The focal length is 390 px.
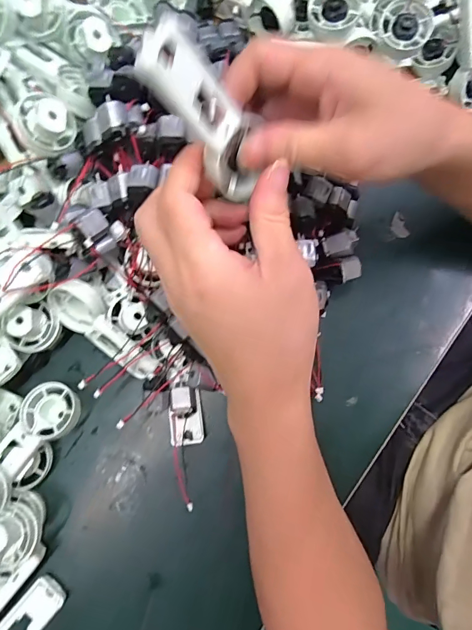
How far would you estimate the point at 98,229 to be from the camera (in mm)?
269

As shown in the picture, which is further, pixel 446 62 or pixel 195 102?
pixel 446 62

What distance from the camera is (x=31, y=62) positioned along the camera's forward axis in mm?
275

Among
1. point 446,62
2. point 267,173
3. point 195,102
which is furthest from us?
point 446,62

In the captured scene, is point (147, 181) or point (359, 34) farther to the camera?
point (359, 34)

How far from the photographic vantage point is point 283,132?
0.21 metres

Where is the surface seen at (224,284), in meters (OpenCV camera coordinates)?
(-0.005, -0.015, 0.186)

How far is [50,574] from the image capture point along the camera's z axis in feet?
0.94

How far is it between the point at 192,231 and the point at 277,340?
0.215ft

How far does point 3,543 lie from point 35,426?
7.3 centimetres

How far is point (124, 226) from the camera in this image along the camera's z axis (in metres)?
0.30

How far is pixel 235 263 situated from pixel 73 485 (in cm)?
23.0

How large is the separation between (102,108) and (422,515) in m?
0.45

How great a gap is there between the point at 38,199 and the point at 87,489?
0.22 meters

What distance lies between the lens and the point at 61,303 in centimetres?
29.9

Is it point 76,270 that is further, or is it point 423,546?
point 423,546

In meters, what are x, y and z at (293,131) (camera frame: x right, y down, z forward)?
(0.031, -0.098, 0.208)

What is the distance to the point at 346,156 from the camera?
0.20m

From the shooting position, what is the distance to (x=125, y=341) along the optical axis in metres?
0.29

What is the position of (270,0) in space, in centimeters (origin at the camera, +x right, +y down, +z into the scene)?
(2.7, -24.6, 30.7)

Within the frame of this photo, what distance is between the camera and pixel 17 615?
0.28 metres

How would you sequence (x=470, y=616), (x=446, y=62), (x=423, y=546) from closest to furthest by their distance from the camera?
(x=470, y=616)
(x=446, y=62)
(x=423, y=546)

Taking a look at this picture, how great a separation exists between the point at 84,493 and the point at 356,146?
0.994ft
